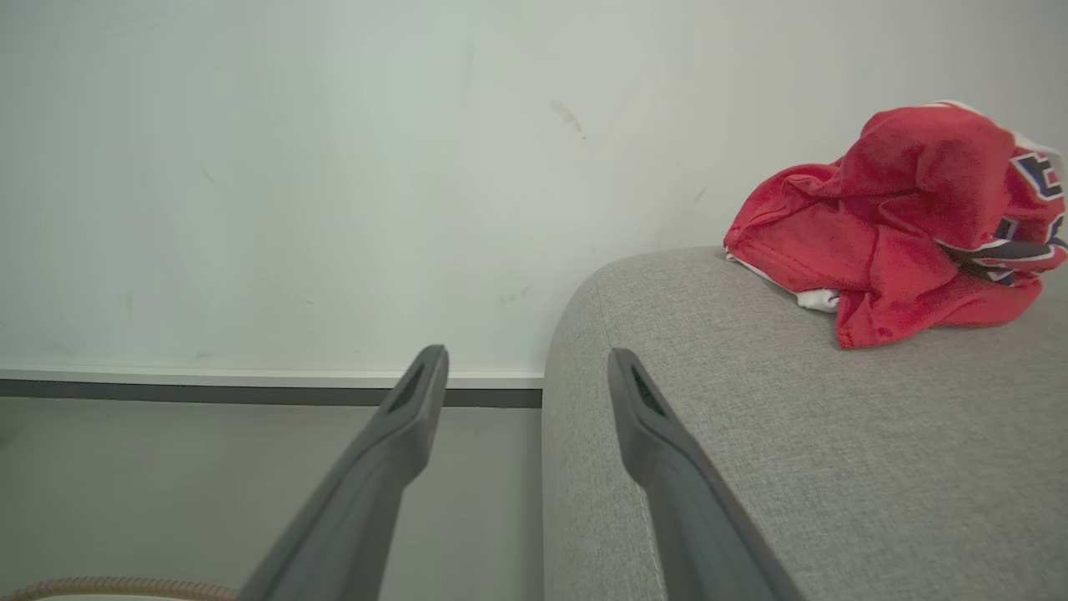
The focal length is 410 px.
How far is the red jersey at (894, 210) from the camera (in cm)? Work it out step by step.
Actual size: about 11.7 cm
Endpoints: (877, 113), (916, 333)
Size in pixels = sqrt((916 - 877)^2 + (333 - 113)^2) = 223 px
Distance = focal length * actual size / size in pixels = 410 * 11.7 / 223 = 21.5 cm
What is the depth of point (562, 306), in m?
0.558
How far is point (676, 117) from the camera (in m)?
0.431
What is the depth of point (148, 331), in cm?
58.1
